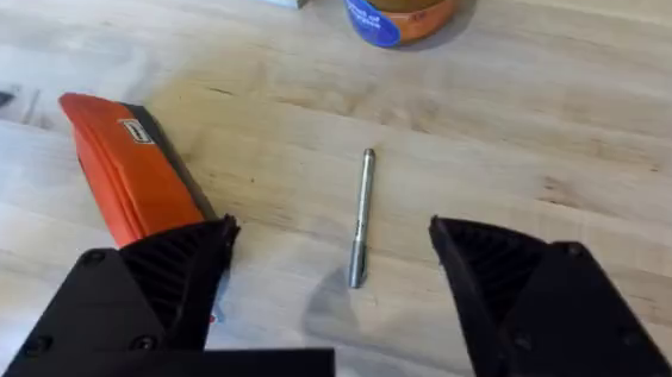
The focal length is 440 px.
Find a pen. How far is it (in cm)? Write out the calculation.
Location: (359, 214)
Endpoints: (356, 288), (367, 149)
Size in pixels = sqrt((367 - 356)^2 + (288 - 149)^2) = 139 px
Physical size ≈ 14.1 cm
Depth = focal length * physical size / size in pixels = 440 * 14.1 / 139 = 44.6 cm
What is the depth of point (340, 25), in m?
0.502
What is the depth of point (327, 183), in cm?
45.1
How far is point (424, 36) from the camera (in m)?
0.475
